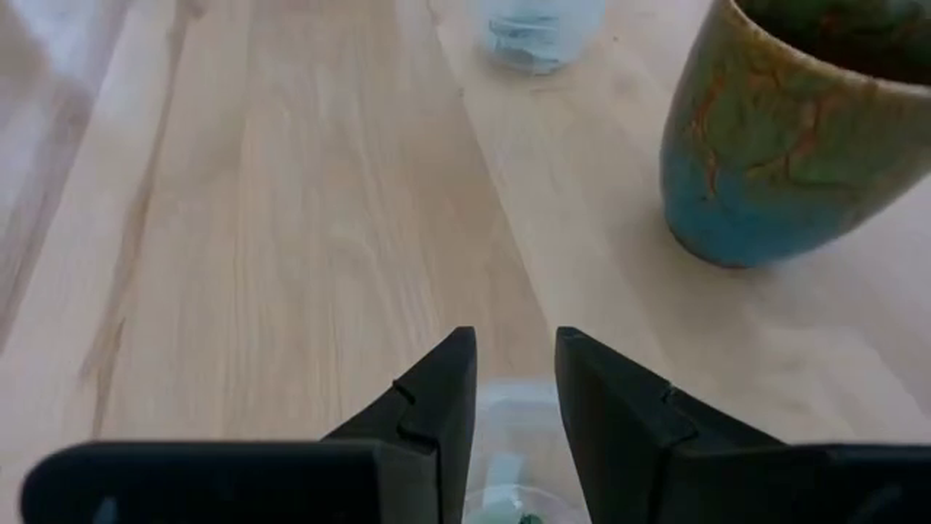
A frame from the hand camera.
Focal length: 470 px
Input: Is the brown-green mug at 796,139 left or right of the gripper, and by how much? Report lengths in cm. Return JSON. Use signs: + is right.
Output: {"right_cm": 9.9}
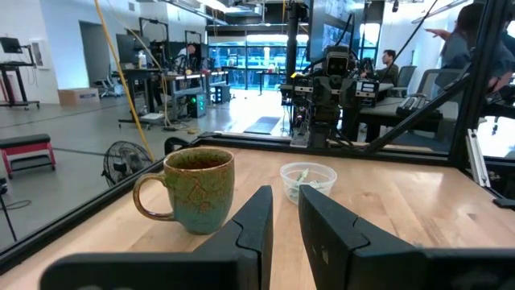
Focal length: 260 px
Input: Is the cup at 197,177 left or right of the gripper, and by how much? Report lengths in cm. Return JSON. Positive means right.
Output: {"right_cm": -9.3}
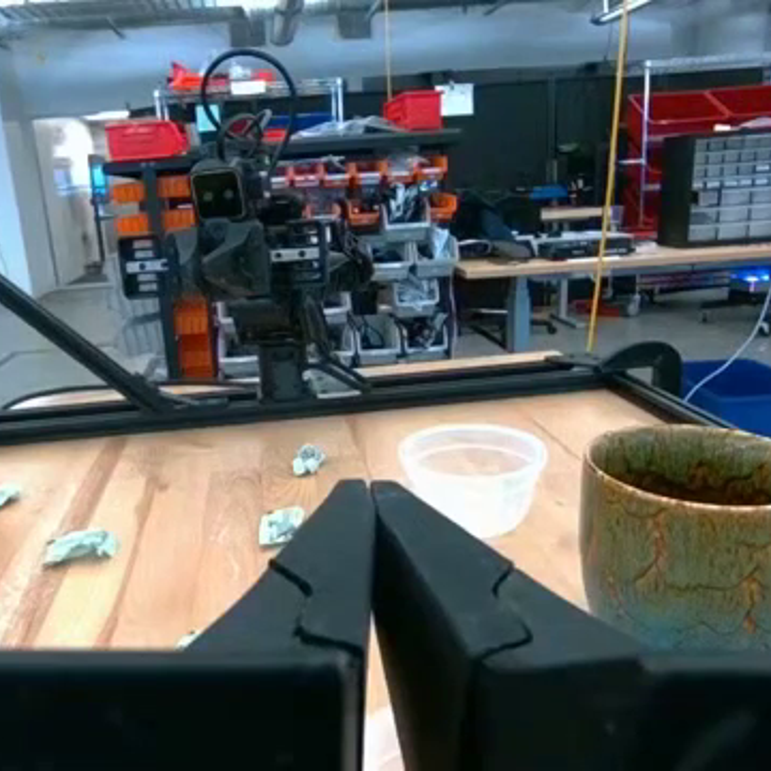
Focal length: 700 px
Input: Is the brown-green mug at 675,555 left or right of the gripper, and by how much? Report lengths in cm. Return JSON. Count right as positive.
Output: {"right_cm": 14.7}
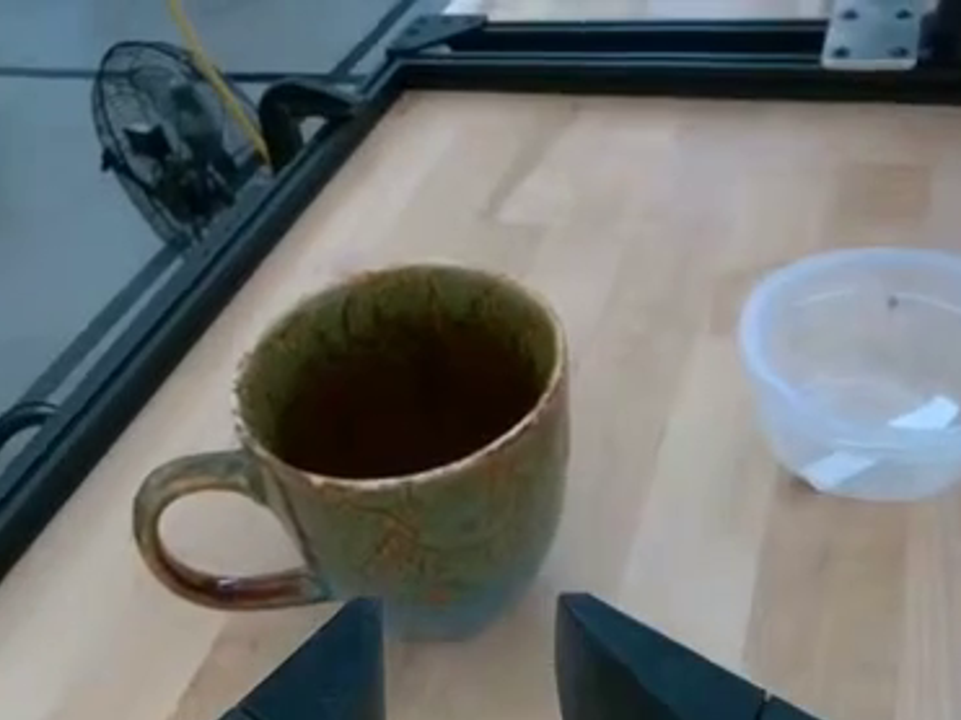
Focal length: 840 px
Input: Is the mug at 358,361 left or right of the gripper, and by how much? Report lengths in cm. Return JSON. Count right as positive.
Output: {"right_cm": -2.0}
